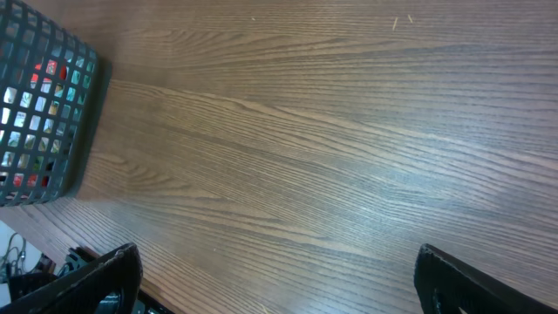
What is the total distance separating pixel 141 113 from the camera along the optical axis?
22.82 inches

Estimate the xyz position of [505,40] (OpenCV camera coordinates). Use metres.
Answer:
(0.271, -0.136, 0.331)

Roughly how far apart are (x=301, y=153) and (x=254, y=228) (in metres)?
0.134

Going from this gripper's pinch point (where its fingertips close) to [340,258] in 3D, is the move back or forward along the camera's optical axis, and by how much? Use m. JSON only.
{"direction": "forward", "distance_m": 0.271}

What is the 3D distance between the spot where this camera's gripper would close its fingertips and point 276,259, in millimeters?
328

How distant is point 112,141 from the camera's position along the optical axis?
60.3 centimetres

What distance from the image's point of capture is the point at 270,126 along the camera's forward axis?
17.53 inches

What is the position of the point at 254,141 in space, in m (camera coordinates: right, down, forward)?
(-0.035, -0.022, 0.453)

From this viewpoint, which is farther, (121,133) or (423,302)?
(121,133)

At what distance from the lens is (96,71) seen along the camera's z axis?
0.614 meters

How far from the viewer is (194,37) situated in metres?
0.553

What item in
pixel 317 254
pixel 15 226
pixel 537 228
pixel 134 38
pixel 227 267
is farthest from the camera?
pixel 15 226

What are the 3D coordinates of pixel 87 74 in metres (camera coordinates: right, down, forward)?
(-0.401, -0.172, 0.595)

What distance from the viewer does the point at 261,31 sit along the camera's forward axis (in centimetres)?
48.7

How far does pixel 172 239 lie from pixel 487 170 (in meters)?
0.471

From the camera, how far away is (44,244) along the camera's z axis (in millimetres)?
642

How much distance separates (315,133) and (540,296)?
298mm

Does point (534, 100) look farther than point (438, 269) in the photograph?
Yes

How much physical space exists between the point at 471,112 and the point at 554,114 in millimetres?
74

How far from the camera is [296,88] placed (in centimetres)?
43.8

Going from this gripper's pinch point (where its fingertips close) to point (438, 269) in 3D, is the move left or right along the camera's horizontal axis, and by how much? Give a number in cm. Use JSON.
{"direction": "right", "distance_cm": 4.7}

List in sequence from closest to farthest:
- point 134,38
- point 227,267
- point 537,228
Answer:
point 537,228 → point 227,267 → point 134,38

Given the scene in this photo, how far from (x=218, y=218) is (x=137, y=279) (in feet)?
1.214

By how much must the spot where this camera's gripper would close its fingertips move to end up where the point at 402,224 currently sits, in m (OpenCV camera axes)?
(0.154, 0.049, 0.248)

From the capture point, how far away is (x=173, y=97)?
0.550m

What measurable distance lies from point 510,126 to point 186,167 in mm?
467

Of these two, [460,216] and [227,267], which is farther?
[227,267]
